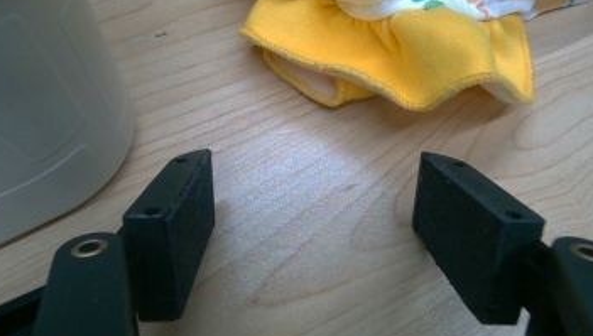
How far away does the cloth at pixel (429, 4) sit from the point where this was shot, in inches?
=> 4.5 inches
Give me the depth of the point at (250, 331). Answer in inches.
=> 3.7 inches
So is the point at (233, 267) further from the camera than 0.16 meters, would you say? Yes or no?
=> no
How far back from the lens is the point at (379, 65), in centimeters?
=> 12.0 centimeters
